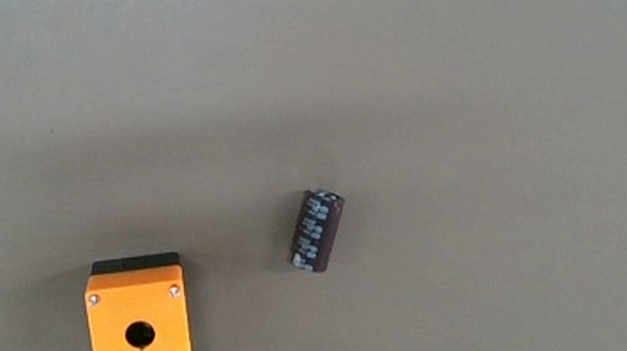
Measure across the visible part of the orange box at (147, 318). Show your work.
Actual size ≈ 7.1 cm
Edges: (89, 326), (186, 314)
Size in the image = sqrt((186 - 89)^2 + (326 - 314)^2) = 98 px
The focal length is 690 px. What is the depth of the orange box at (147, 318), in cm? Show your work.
Distance from the camera = focal length * actual size / size in the image = 690 * 7.1 / 98 = 50.0 cm
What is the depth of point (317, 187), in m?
0.561
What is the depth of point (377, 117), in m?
0.554
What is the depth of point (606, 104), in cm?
57.2
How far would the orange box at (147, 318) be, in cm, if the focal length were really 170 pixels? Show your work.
Distance from the camera = focal length * actual size / size in the image = 170 * 7.1 / 98 = 12.3 cm
